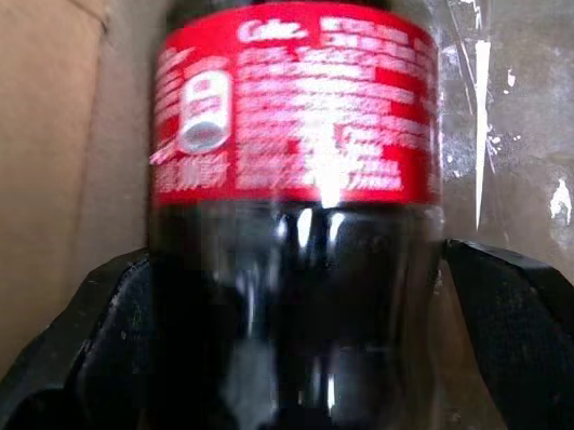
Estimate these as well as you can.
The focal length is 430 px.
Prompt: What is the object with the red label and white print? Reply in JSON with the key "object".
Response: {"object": "cola bottle"}

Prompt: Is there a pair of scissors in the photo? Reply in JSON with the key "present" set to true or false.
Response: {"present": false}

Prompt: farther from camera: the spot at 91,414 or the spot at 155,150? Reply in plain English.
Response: That would be the spot at 155,150.

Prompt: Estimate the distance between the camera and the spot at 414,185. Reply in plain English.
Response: The depth is 3.2 inches.

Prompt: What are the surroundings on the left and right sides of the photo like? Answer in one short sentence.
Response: There is brown, cardboard-like material on the left and a shiny, plastic-like surface on the right.

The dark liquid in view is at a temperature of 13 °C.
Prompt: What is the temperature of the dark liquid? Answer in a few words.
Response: 13 °C

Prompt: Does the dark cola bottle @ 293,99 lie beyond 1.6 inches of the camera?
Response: yes

